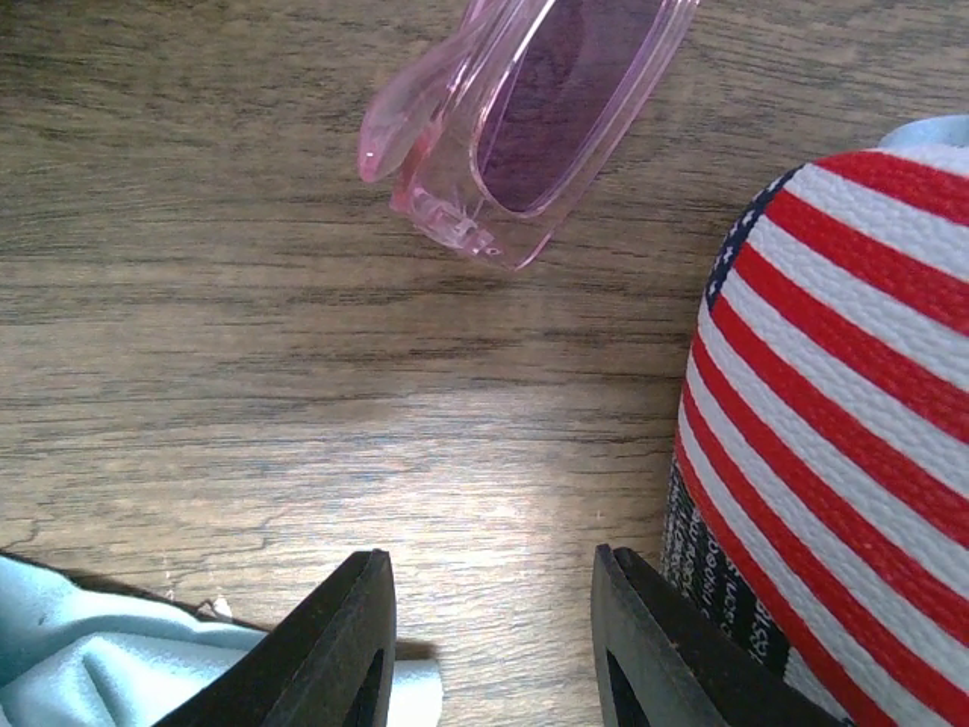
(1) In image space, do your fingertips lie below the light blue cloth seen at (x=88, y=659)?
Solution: No.
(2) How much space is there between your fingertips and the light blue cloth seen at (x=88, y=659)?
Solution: Distance is 91 millimetres.
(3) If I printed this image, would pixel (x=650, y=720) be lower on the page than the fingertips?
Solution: Yes.
